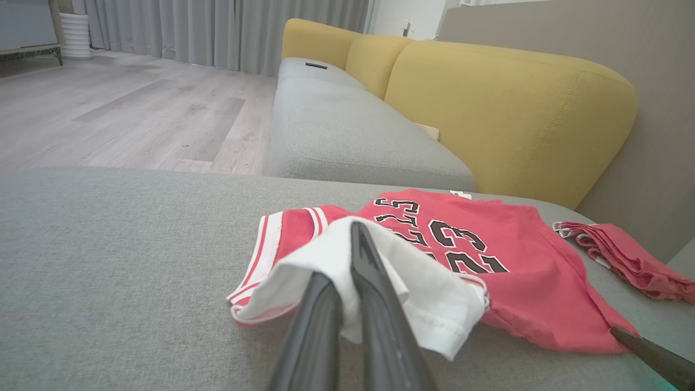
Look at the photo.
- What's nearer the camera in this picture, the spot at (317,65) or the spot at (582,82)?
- The spot at (582,82).
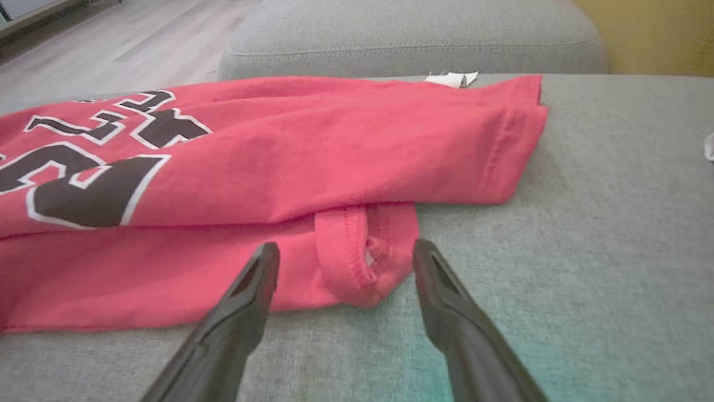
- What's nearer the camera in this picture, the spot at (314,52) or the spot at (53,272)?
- The spot at (53,272).
